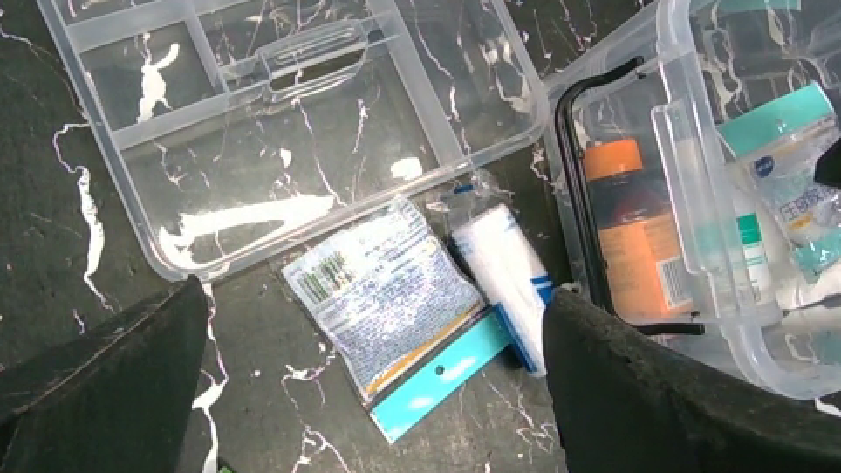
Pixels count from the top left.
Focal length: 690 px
> In the camera image, which side of the hand is the orange cap at (x=618, y=156) on: right or left?
right
> Is the gripper's fingertip position short of the orange cap at (x=618, y=156) after moving 9 inches forward? Return a boolean.
false
